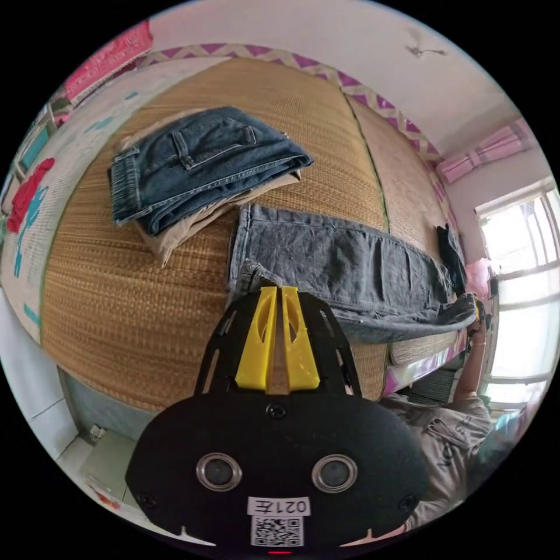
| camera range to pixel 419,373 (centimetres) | 64.4 |
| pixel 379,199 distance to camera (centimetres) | 61.6 |
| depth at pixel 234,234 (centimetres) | 38.2 |
